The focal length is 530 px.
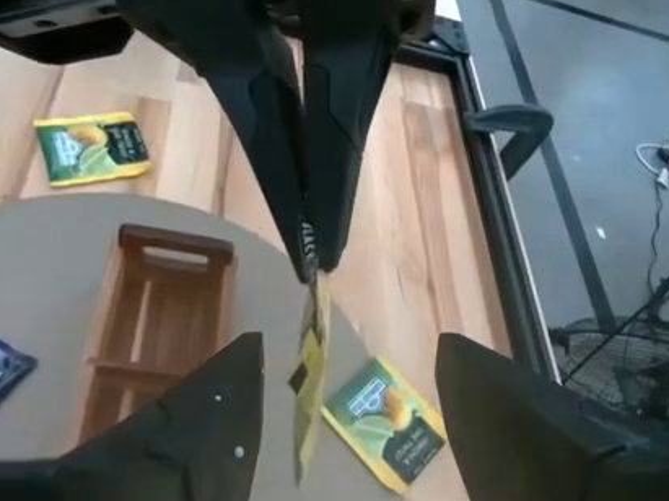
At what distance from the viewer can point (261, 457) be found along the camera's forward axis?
0.326 m

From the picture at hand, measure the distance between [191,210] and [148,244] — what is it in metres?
0.092

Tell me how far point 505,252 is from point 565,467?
0.421 meters

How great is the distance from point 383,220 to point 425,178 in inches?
3.04

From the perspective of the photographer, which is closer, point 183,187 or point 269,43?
point 269,43

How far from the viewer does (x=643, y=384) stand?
1.176m

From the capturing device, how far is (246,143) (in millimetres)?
130

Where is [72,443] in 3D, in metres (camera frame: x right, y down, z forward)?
(-0.131, 0.096, 0.254)

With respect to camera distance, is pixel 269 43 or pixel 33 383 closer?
pixel 269 43

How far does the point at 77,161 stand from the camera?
39.1cm

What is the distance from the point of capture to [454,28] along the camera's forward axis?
0.628m

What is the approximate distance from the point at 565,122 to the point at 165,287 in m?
2.185

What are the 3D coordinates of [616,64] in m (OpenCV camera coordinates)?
(1.340, -0.888, 2.592)

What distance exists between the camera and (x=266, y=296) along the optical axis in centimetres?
38.7

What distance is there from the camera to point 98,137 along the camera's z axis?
407 millimetres

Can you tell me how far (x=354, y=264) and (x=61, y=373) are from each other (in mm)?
226

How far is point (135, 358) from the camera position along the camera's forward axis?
1.071 feet

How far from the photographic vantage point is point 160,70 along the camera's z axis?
474 mm

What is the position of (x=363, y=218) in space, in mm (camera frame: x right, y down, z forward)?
(25, -27, 458)

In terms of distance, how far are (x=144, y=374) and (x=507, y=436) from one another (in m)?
0.254

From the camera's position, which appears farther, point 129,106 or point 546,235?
point 546,235

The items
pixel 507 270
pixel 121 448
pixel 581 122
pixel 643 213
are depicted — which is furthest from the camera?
pixel 581 122

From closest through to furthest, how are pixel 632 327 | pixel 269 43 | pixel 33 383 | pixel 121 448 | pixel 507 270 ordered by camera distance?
pixel 121 448 < pixel 269 43 < pixel 33 383 < pixel 507 270 < pixel 632 327
